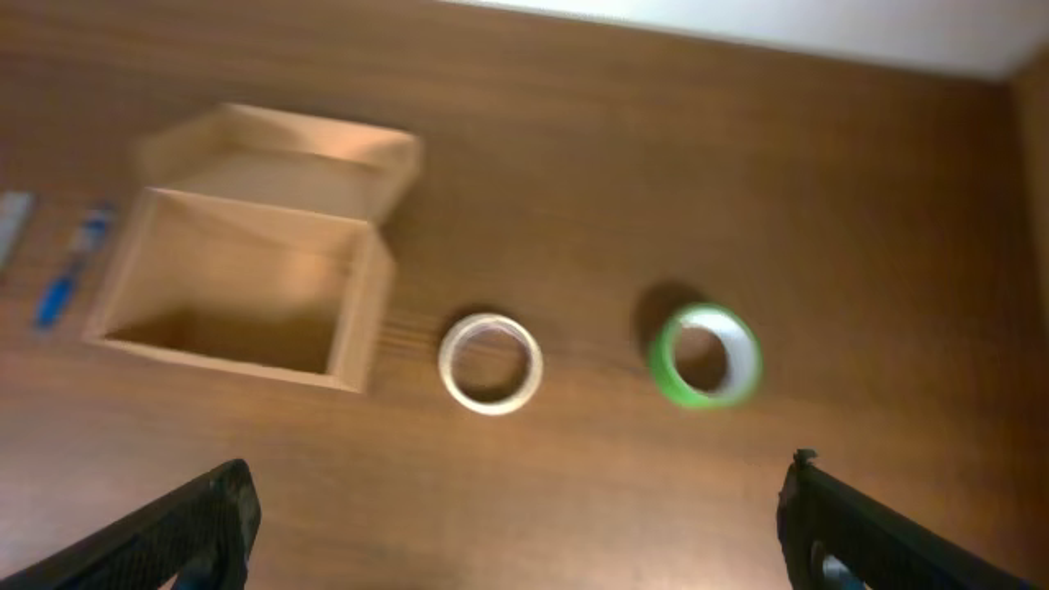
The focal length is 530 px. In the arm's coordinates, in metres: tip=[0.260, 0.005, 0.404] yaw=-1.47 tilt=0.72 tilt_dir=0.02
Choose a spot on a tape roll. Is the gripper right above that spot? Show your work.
Tape roll: pixel (712, 318)
Spot straight below the gripper: (489, 457)
Gap right in the image ≈ 0.208 m
Gap up in the image ≈ 0.127 m
Image right, in the arm's axes = (cos(yaw), sin(yaw)) = (cos(-1.47), sin(-1.47)) = (0.101, -0.995)
Image up, in the arm's axes = (-sin(yaw), cos(yaw)) = (0.995, 0.101)
Move = gap right · image right + gap up · image up = 0.208 · (0.101, -0.995) + 0.127 · (0.995, 0.101) = (0.147, -0.194) m
Goal = tip + move = (0.260, 0.005) + (0.147, -0.194) = (0.407, -0.189) m
Distance to move = √(0.147² + (-0.194)²) = 0.243 m
Lined up (within 0.02 m)? 0.243 ≥ 0.02, so no
